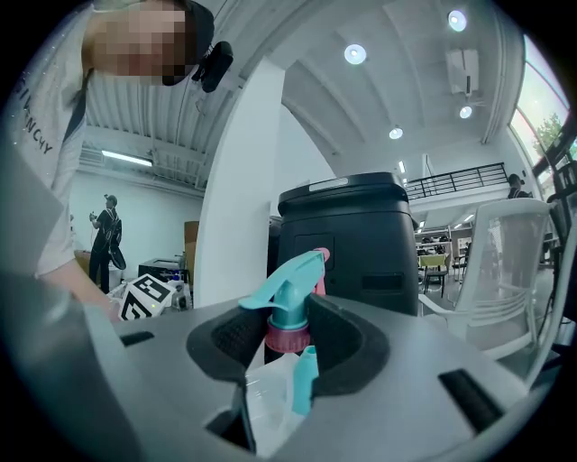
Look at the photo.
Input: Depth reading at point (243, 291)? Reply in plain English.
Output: From the look of it, point (243, 291) is 0.43 meters from the camera.
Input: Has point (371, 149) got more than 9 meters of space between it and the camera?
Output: no
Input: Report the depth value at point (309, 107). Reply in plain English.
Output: Seen from the camera, point (309, 107) lies at a depth of 3.38 meters.
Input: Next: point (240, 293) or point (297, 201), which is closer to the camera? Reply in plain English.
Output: Point (240, 293) and point (297, 201) differ in depth, and the closer of them is point (240, 293).
